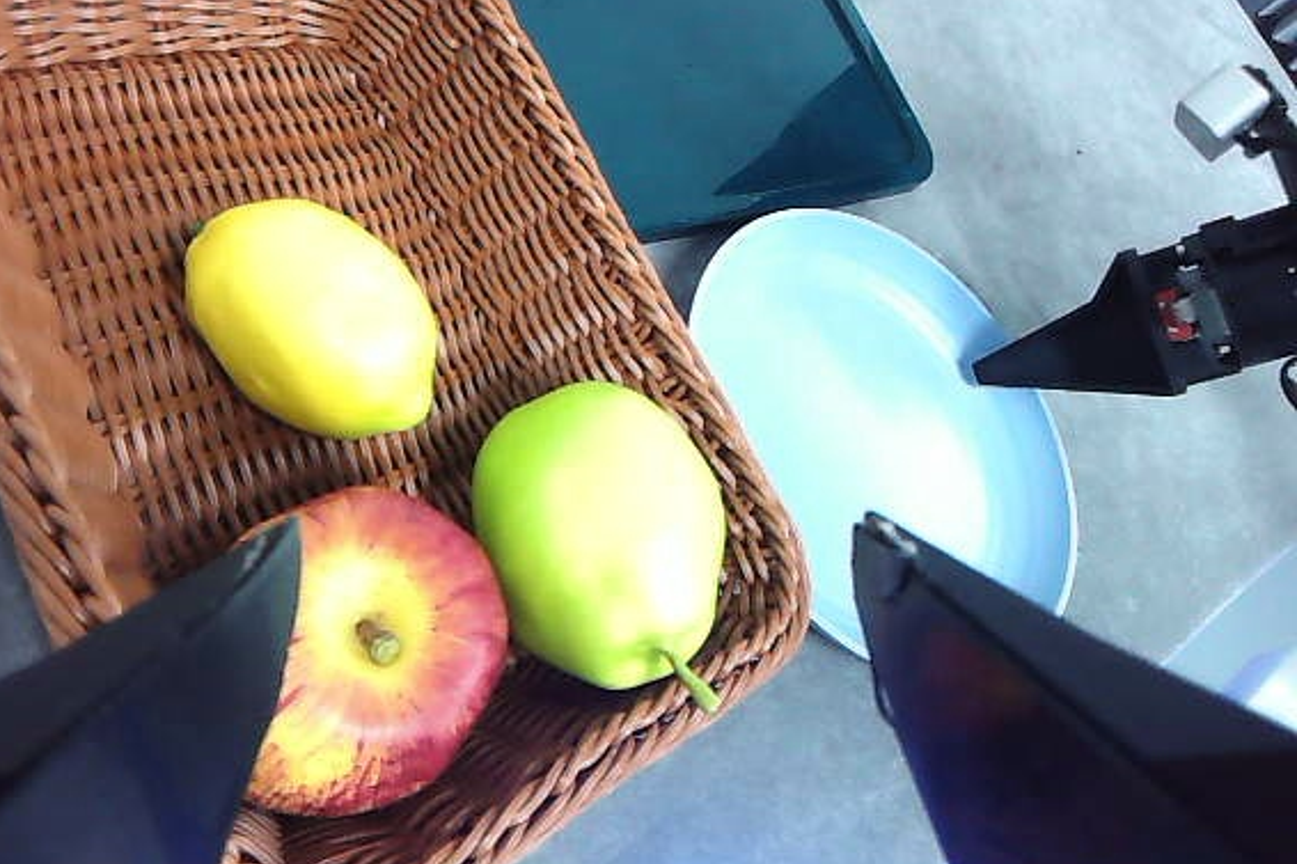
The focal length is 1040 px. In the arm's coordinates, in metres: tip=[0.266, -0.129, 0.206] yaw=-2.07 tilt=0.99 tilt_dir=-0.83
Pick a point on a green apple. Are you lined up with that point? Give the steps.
Green apple: at (599, 523)
Going straight down, the gripper lands at: (257, 806)
Offset right in the picture ≈ 0.059 m
Offset up in the picture ≈ 0.058 m
Picture right, in the arm's axes = (cos(yaw), sin(yaw)) = (cos(-2.07), sin(-2.07)) = (-0.479, -0.878)
Picture up, in the arm's axes = (-sin(yaw), cos(yaw)) = (0.878, -0.479)
Move = offset right × picture right + offset up × picture up = 0.059 × (-0.479, -0.878) + 0.058 × (0.878, -0.479) = (0.023, -0.080) m
Goal = tip + move = (0.266, -0.129) + (0.023, -0.080) = (0.289, -0.209) m
Distance to move = √(0.023² + (-0.080)²) = 0.083 m
Lined up (within 0.02 m)? 0.083 ≥ 0.02, so no
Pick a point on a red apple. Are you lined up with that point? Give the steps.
Red apple: at (383, 640)
Going straight down, the gripper lands at: (257, 806)
Offset right in the picture ≈ 0.010 m
Offset up in the picture ≈ 0.026 m
Picture right, in the arm's axes = (cos(yaw), sin(yaw)) = (cos(-2.07), sin(-2.07)) = (-0.479, -0.878)
Picture up, in the arm's axes = (-sin(yaw), cos(yaw)) = (0.878, -0.479)
Move = offset right × picture right + offset up × picture up = 0.010 × (-0.479, -0.878) + 0.026 × (0.878, -0.479) = (0.018, -0.021) m
Goal = tip + move = (0.266, -0.129) + (0.018, -0.021) = (0.284, -0.150) m
Distance to move = √(0.018² + (-0.021)²) = 0.028 m
Lined up (within 0.02 m)? 0.028 ≥ 0.02, so no
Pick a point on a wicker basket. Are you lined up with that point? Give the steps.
Wicker basket: at (17, 386)
Going straight down, the gripper lands at: (257, 806)
Offset right in the picture ≈ -0.076 m
Offset up in the picture ≈ 0.072 m
Picture right, in the arm's axes = (cos(yaw), sin(yaw)) = (cos(-2.07), sin(-2.07)) = (-0.479, -0.878)
Picture up, in the arm's axes = (-sin(yaw), cos(yaw)) = (0.878, -0.479)
Move = offset right × picture right + offset up × picture up = -0.076 × (-0.479, -0.878) + 0.072 × (0.878, -0.479) = (0.100, 0.032) m
Goal = tip + move = (0.266, -0.129) + (0.100, 0.032) = (0.366, -0.097) m
Distance to move = √(0.100² + 0.032²) = 0.105 m
Lined up (within 0.02 m)? 0.105 ≥ 0.02, so no
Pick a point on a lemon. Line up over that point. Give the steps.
Lemon: at (315, 317)
Going straight down, the gripper lands at: (257, 806)
Offset right in the picture ≈ -0.015 m (measured parallel to the ground, though from here the point appears right of the landing spot)
Offset up in the picture ≈ 0.109 m
Picture right, in the arm's axes = (cos(yaw), sin(yaw)) = (cos(-2.07), sin(-2.07)) = (-0.479, -0.878)
Picture up, in the arm's axes = (-sin(yaw), cos(yaw)) = (0.878, -0.479)
Move = offset right × picture right + offset up × picture up = -0.015 × (-0.479, -0.878) + 0.109 × (0.878, -0.479) = (0.103, -0.039) m
Goal = tip + move = (0.266, -0.129) + (0.103, -0.039) = (0.369, -0.168) m
Distance to move = √(0.103² + (-0.039)²) = 0.110 m
Lined up already (within 0.02 m)? 0.110 ≥ 0.02, so no
